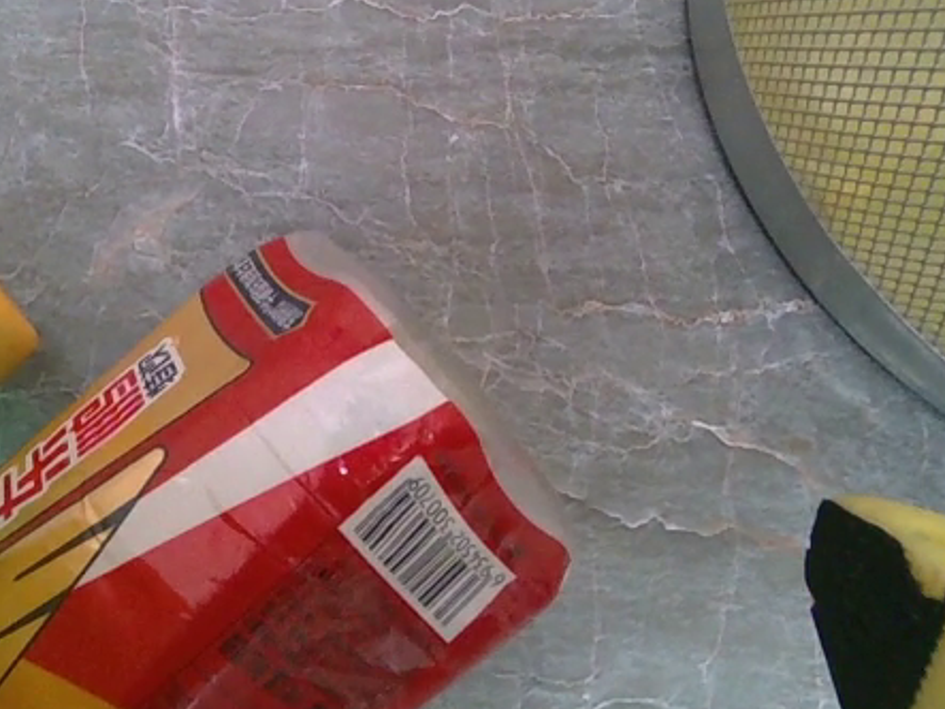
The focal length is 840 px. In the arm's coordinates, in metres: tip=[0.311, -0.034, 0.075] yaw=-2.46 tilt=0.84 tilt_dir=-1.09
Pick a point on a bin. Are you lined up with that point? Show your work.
Bin: pixel (926, 41)
Spot straight below the gripper: (392, 545)
Gap right in the image ~ 0.090 m
Gap up in the image ~ 0.078 m
Image right, in the arm's axes = (cos(yaw), sin(yaw)) = (cos(-2.46), sin(-2.46)) = (-0.777, -0.630)
Image up, in the arm's axes = (-sin(yaw), cos(yaw)) = (0.630, -0.777)
Move = gap right * image right + gap up * image up = 0.090 * (-0.777, -0.630) + 0.078 * (0.630, -0.777) = (-0.021, -0.117) m
Target = tip + move = (0.311, -0.034) + (-0.021, -0.117) = (0.290, -0.151) m
Distance to move = sqrt((-0.021)**2 + (-0.117)**2) = 0.119 m
Lined up (within 0.02 m)? 0.119 >= 0.02, so no
